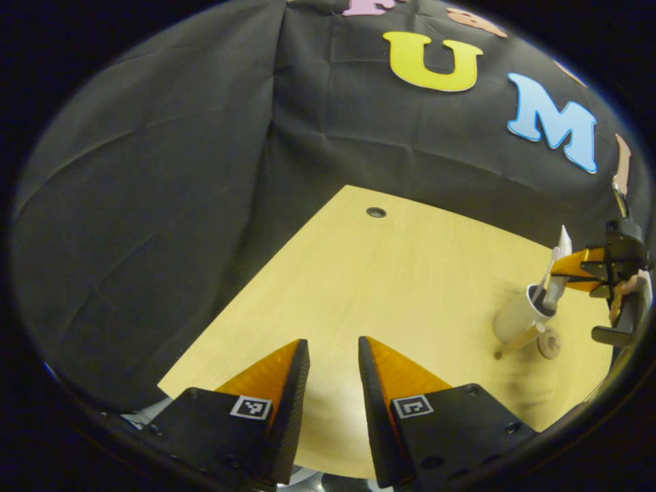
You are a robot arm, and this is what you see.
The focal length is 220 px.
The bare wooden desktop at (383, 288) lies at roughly four hundred four millimetres from the camera.
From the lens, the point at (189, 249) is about six hundred sixty-seven millimetres away.
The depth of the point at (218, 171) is six hundred seventy-five millimetres.
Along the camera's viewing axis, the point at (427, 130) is five hundred ninety-three millimetres out.
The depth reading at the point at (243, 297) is three hundred sixty-seven millimetres.
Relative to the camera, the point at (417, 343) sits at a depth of two hundred ninety-eight millimetres.
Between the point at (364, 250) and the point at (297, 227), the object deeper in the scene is the point at (297, 227).
